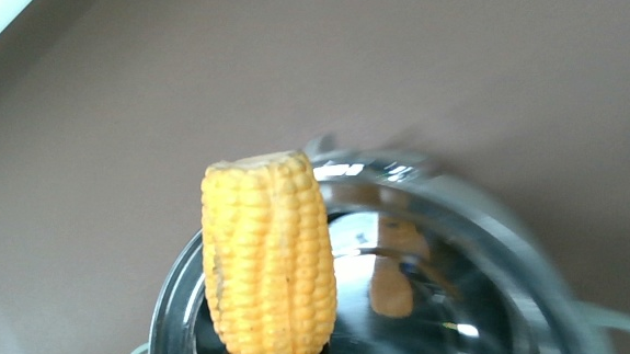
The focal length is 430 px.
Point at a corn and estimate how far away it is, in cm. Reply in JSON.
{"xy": [267, 253], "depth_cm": 14.0}
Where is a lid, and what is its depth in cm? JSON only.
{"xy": [457, 319], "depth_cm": 24.2}
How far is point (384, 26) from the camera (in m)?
0.32
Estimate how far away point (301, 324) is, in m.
0.14
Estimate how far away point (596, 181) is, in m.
0.29
